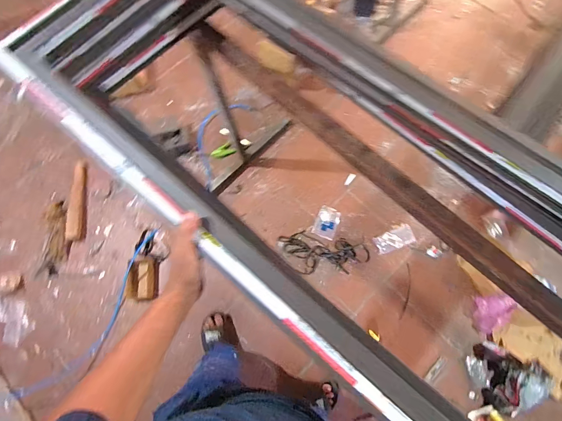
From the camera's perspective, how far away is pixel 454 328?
1.303 meters

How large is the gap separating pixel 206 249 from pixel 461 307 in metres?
1.248

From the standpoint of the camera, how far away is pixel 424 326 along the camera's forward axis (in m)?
1.328

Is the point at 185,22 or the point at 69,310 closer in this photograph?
the point at 185,22

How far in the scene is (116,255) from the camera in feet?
4.981

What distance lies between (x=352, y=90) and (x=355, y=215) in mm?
857

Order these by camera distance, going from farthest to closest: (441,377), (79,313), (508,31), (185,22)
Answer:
1. (508,31)
2. (79,313)
3. (441,377)
4. (185,22)

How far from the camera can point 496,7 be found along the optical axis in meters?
1.734

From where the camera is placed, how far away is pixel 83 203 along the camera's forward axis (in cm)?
159.1

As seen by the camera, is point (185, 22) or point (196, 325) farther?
point (196, 325)

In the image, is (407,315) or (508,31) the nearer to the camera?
(407,315)

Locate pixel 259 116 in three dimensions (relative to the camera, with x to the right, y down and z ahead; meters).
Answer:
(-0.109, -0.493, 1.713)

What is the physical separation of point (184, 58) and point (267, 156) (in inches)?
27.21

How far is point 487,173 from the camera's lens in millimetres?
585

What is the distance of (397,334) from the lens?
4.441ft

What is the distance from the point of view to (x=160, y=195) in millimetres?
512

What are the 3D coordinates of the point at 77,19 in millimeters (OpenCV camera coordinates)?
(-404, -380, 665)

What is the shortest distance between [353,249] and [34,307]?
1.419 metres

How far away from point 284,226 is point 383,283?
51.8cm

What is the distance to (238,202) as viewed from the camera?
5.122ft

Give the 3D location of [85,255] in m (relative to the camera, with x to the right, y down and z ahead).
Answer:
(-0.886, 0.206, 1.513)

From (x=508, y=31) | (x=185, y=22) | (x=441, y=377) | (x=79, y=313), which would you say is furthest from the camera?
(x=508, y=31)

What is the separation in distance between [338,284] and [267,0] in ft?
3.688
